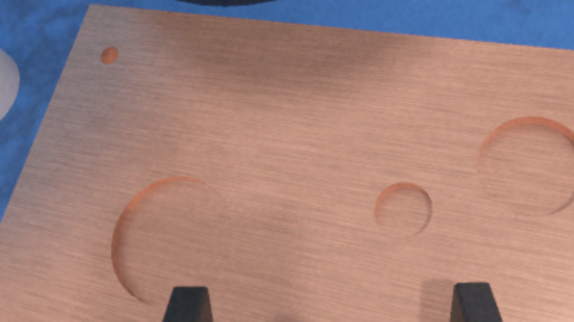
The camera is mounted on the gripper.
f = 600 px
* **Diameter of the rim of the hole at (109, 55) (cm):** 0.7 cm
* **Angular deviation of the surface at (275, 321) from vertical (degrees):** 90°
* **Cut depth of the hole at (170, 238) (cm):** 0.3 cm
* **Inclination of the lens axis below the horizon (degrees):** 63°
